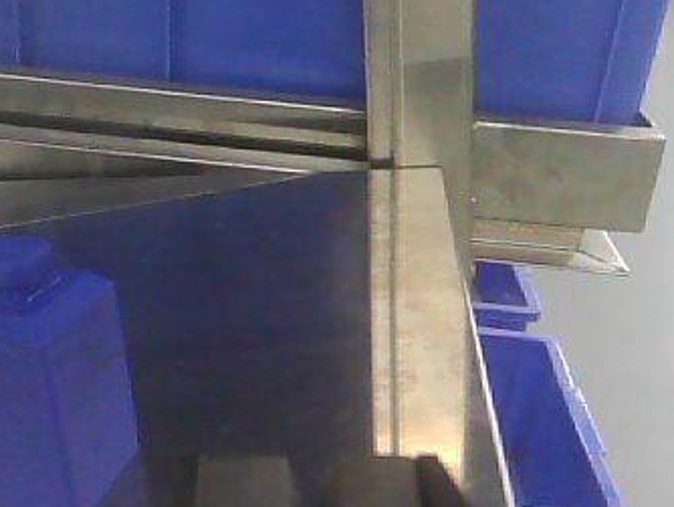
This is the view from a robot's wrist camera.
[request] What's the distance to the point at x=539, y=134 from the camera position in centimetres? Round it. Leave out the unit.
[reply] 63
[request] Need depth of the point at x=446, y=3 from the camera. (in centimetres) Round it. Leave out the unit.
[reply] 55
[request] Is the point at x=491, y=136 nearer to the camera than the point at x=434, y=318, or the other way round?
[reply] point at x=434, y=318
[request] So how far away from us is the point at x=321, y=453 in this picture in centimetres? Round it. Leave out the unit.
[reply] 34
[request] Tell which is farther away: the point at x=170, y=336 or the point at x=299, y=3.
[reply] point at x=299, y=3
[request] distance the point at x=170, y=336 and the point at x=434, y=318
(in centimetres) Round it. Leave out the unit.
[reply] 11
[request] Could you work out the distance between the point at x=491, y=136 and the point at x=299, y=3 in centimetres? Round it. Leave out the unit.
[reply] 15
